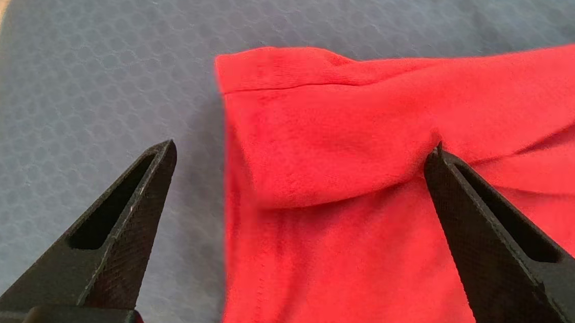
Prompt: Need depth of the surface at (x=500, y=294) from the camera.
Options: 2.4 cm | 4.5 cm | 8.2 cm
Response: 8.2 cm

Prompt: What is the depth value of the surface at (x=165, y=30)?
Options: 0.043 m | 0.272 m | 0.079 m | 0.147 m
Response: 0.147 m

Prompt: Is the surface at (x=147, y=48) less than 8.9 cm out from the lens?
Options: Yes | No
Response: No

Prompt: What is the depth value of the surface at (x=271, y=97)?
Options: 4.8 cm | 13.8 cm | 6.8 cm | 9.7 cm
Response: 13.8 cm

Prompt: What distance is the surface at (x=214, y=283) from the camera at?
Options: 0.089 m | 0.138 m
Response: 0.138 m

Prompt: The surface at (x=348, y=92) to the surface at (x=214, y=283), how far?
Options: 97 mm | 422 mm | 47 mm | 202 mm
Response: 97 mm

